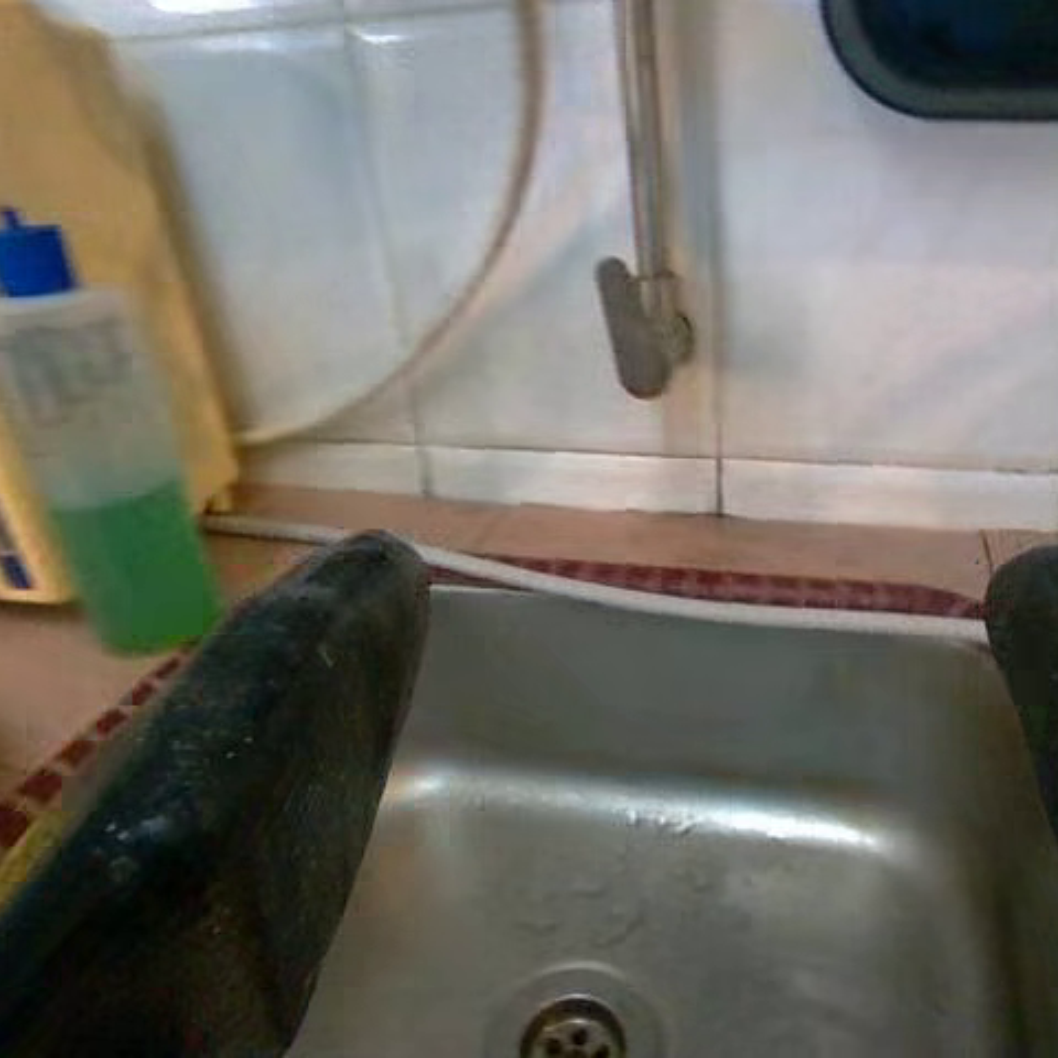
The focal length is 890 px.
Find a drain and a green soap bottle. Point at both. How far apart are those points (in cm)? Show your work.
Drain: pixel (576, 1028), depth: about 42.5 cm
Green soap bottle: pixel (84, 452), depth: about 39.0 cm
Gap across the image: about 35.0 cm
Depth gap = 42.5 - 39.0 = 3.5 cm
Distance = sqrt(gap across the image^2 + depth gap^2) = sqrt(35.0^2 + 3.5^2) = 35.2 cm
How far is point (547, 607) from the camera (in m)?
0.478
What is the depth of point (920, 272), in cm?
44.2
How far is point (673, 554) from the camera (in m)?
0.492
